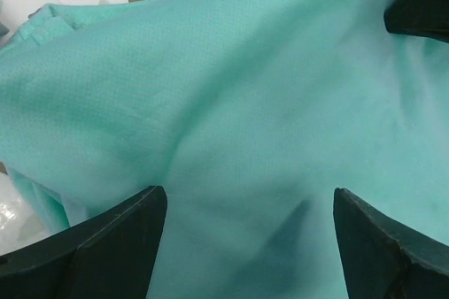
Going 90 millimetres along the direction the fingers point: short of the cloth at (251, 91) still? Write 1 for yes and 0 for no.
0
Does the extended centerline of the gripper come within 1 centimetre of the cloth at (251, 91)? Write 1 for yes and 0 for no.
0
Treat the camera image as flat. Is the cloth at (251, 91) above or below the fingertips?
above
